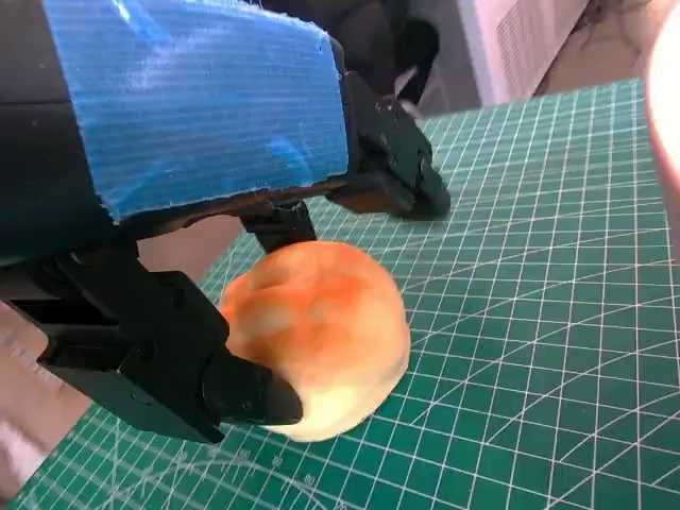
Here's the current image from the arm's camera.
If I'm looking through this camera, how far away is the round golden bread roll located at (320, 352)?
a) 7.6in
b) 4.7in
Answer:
b
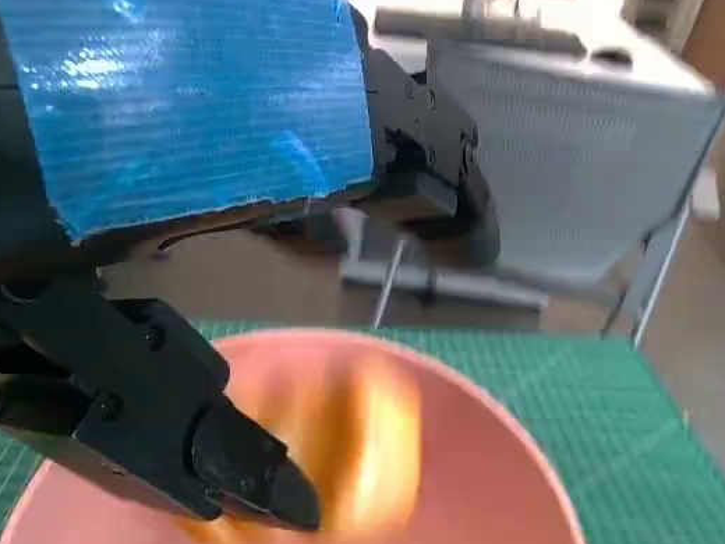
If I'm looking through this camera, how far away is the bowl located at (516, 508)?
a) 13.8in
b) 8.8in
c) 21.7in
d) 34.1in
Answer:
b
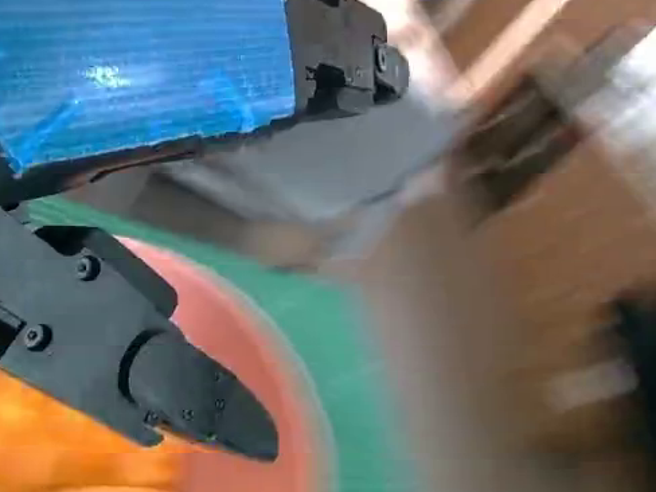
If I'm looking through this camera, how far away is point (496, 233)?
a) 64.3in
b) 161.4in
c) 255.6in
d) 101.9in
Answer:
d
